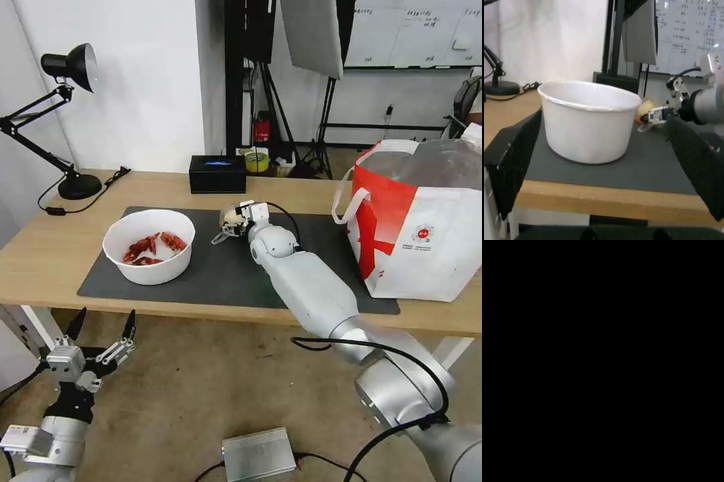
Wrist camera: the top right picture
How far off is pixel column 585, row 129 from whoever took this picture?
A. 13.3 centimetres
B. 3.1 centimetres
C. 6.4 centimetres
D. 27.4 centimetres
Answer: D
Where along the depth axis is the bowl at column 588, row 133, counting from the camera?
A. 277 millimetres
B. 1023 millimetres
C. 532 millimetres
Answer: A
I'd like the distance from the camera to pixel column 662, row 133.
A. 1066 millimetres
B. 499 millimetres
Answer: B
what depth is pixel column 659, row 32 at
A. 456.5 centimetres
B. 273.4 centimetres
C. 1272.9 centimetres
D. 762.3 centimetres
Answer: B
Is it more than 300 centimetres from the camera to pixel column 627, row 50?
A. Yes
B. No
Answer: B
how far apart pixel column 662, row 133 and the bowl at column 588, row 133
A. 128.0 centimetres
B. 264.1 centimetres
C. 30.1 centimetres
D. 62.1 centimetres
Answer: C
